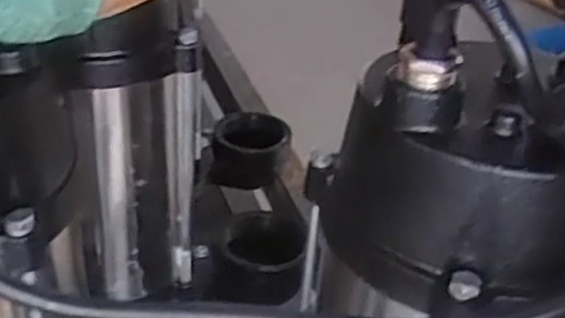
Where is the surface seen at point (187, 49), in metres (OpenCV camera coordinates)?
(-0.055, -0.062, 0.448)

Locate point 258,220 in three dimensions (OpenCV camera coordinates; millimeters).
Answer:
(-20, 50, 634)

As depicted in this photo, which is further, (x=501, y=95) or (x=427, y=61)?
(x=501, y=95)

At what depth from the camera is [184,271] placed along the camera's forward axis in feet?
1.762

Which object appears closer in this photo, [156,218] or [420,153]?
[420,153]

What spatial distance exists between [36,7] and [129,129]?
17.1cm

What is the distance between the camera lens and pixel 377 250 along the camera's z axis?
0.300m

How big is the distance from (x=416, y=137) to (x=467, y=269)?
0.051m

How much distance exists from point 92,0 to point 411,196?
14.5 cm

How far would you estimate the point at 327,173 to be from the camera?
34.2cm

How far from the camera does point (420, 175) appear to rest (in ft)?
0.919

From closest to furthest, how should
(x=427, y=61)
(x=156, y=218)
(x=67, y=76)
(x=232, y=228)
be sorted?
(x=427, y=61) < (x=67, y=76) < (x=156, y=218) < (x=232, y=228)

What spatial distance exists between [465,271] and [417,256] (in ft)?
0.059

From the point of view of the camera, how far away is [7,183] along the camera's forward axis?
29.7cm

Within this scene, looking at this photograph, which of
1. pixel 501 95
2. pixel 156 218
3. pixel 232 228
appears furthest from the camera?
pixel 232 228

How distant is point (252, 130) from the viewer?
789mm

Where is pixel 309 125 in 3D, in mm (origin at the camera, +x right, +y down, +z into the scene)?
(56, -70, 1649)

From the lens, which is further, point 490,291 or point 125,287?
point 125,287

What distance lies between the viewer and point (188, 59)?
0.450 metres

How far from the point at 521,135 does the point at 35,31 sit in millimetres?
183

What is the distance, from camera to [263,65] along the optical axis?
60.94 inches

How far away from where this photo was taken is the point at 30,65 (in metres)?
0.302

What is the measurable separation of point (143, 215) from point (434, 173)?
26.3 centimetres
